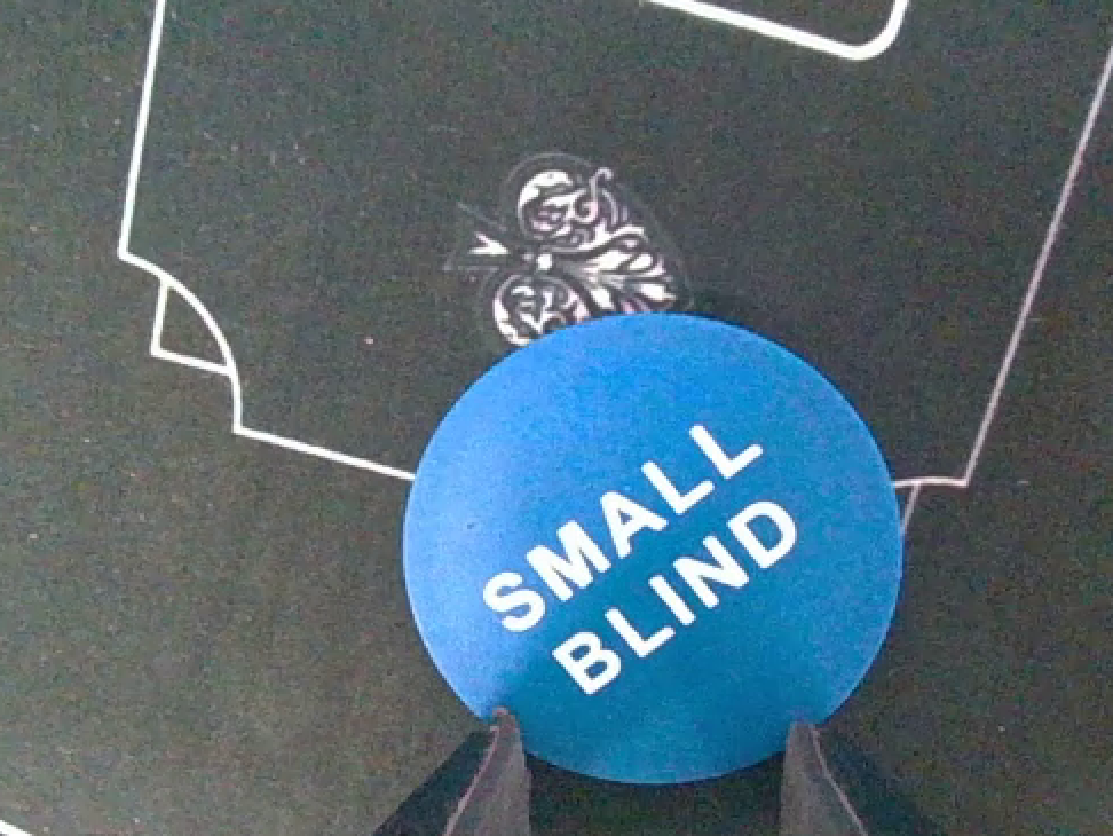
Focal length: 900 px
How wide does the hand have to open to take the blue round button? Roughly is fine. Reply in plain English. 5 centimetres
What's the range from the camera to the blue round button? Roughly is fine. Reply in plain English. Maybe 9 centimetres.
